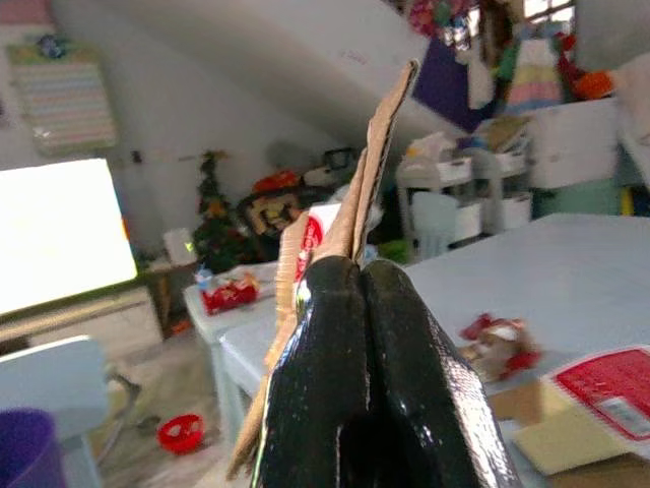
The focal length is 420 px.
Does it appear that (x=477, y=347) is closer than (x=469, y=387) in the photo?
No

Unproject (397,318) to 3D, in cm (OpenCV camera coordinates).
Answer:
(1.2, 1.3, 6.9)

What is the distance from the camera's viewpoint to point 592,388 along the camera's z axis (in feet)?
0.93

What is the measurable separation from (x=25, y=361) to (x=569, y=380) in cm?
92.9

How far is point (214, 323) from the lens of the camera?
3.953 feet

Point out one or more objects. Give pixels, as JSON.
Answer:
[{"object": "cardboard strip", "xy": [371, 174]}]

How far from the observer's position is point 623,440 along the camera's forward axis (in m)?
0.24

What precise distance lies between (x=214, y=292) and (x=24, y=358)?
1.755 ft

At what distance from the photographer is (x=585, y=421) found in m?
0.26

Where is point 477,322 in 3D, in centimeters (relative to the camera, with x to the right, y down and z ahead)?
(12.3, 6.8, 33.8)

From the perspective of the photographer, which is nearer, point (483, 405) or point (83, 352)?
point (483, 405)

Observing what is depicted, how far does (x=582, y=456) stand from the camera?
0.23m

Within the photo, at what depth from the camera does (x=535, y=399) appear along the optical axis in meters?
0.29

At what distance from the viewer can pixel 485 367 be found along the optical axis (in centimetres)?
31.7

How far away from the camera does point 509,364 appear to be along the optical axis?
31.8 cm

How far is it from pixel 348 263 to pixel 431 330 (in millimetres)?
26

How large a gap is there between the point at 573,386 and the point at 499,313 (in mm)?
158

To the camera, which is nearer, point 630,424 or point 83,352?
point 630,424
